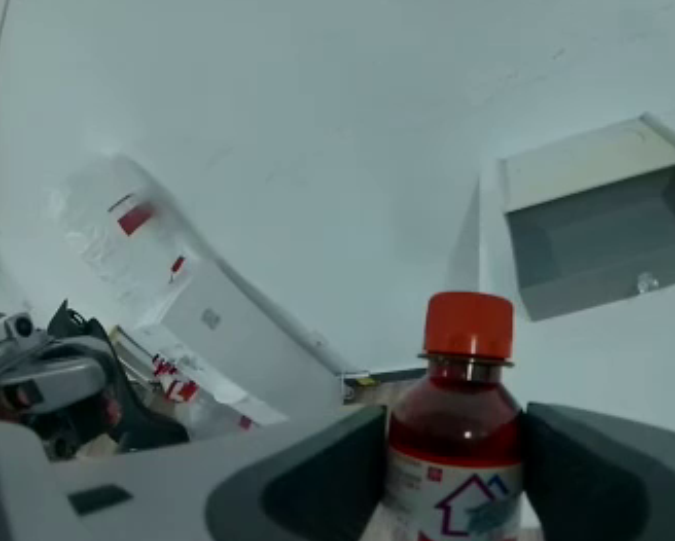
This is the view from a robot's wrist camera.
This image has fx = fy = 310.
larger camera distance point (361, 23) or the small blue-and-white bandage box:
Can't see any small blue-and-white bandage box.
small bottle position in the image:
(455, 480)
